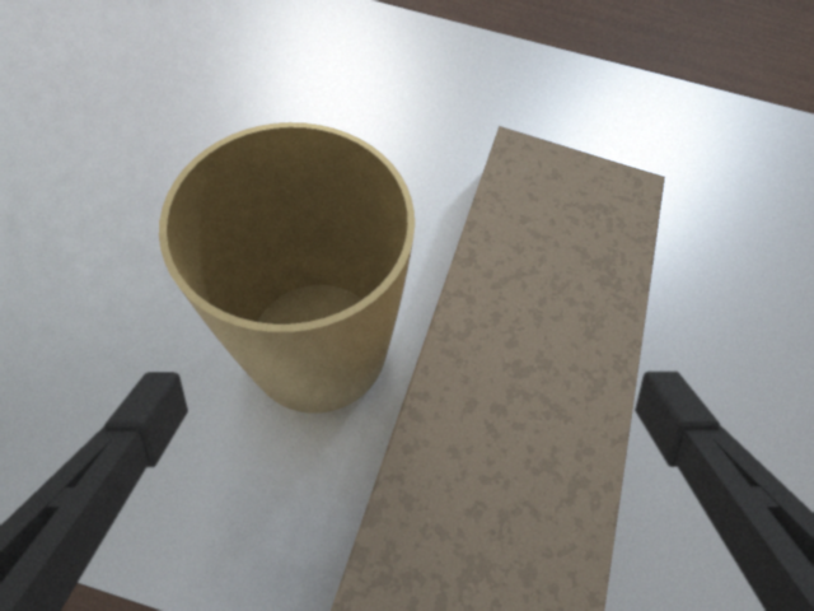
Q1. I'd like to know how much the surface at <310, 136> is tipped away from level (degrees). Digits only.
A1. 89

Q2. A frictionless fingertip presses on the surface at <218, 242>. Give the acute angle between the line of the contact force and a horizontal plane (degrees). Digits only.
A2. 2

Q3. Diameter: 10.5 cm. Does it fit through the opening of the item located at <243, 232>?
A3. no

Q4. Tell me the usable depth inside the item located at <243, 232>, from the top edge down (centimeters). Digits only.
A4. 7.9

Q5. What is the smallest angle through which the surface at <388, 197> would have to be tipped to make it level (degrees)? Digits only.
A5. 89

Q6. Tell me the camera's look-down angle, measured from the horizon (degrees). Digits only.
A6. 64

